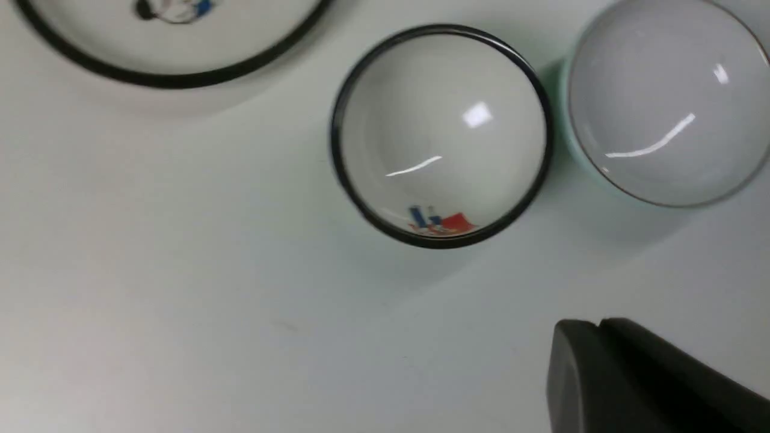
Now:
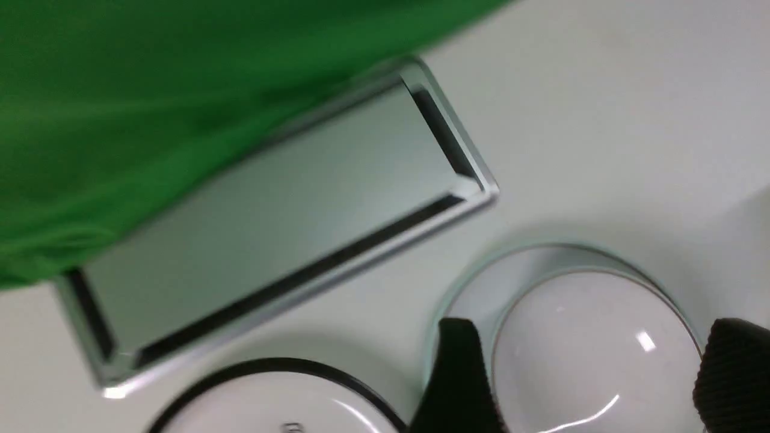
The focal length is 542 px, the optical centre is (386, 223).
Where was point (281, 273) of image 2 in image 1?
out of view
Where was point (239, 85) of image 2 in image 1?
out of view
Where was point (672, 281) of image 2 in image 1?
out of view
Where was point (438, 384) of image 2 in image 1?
on the gripper
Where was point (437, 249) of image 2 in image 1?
out of view
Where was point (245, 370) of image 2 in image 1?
out of view
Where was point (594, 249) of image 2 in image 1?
out of view
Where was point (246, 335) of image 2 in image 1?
out of view
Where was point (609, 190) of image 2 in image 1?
out of view
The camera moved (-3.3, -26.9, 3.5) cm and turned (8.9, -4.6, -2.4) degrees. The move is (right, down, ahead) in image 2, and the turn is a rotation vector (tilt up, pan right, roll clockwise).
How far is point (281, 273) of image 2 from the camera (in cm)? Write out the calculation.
In image 1: out of view, so can't triangulate
Estimated depth ~ 35.0 cm
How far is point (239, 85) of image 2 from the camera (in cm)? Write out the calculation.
In image 1: out of view, so can't triangulate
Estimated depth ~ 33.9 cm
